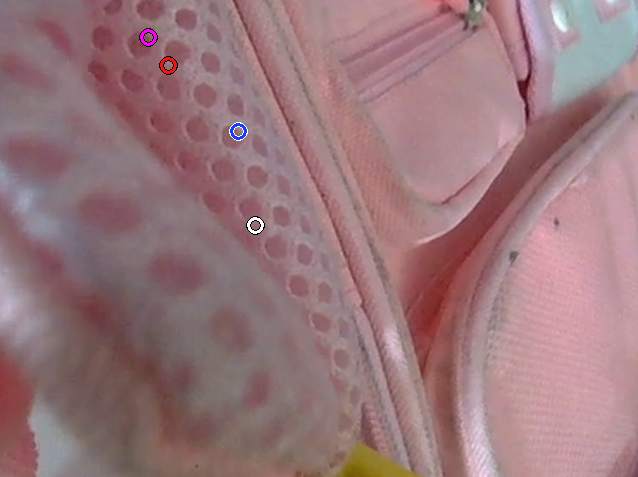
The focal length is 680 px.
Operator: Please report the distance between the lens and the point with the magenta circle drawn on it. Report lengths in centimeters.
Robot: about 6.1 cm
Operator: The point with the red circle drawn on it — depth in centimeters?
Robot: about 6.2 cm
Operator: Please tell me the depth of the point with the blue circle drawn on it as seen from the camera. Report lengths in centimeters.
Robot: about 6.5 cm
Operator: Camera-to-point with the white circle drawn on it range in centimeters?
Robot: about 6.5 cm
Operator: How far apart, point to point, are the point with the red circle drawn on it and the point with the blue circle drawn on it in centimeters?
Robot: about 0.9 cm
